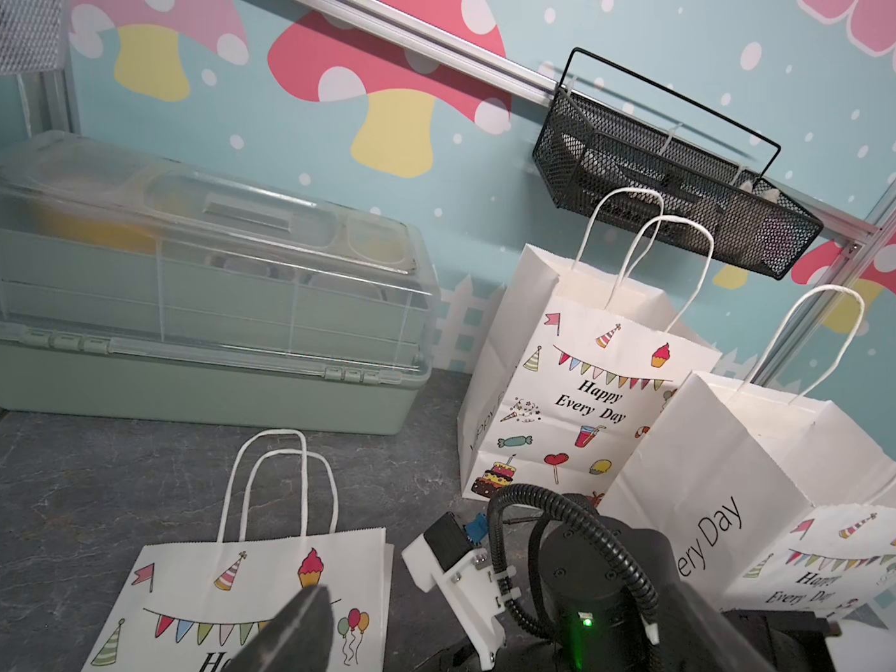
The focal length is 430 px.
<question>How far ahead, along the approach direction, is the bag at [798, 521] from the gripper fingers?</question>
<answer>about 15.3 cm</answer>
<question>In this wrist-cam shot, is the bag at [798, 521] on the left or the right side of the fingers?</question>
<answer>right</answer>
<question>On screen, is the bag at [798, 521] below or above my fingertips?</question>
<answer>above</answer>
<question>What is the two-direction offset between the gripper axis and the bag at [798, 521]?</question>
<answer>right by 21.1 cm; down by 12.8 cm</answer>
